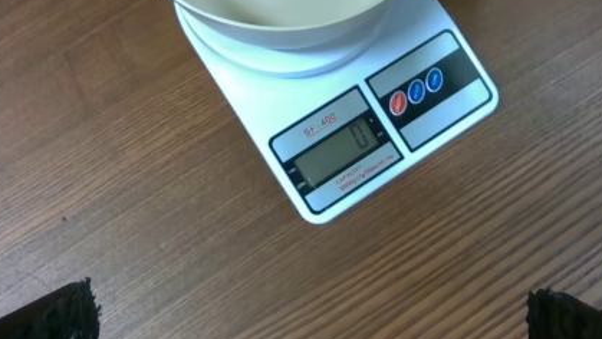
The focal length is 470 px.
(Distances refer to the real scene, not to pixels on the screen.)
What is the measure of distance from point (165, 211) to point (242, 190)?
50 millimetres

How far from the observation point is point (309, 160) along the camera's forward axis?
0.947 feet

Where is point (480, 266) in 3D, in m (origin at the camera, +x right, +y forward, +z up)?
(0.117, 0.300, -0.063)

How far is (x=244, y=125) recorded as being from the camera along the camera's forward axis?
11.42 inches

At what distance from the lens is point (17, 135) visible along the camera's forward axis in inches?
12.31

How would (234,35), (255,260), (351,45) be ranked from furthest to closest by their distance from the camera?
(255,260), (351,45), (234,35)

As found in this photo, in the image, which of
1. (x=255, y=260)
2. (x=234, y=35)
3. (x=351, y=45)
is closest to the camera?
(x=234, y=35)

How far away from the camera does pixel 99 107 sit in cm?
31.5

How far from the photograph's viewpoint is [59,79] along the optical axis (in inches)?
12.50

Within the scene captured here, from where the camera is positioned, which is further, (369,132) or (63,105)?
(63,105)

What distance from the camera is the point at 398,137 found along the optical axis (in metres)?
0.292

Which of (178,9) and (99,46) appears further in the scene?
(99,46)

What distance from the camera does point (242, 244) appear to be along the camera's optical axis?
0.993 ft

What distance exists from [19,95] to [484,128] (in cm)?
31.4

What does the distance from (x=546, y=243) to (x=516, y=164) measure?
55 mm

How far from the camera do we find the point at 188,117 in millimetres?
314

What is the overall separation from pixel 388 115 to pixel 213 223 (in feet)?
0.431

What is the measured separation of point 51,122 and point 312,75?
0.577 feet

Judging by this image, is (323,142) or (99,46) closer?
(323,142)

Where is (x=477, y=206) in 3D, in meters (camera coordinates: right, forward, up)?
(0.117, 0.305, -0.024)

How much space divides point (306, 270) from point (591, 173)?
0.204m

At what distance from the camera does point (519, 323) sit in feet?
0.968

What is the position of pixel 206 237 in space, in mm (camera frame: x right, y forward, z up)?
(-60, 303, -43)
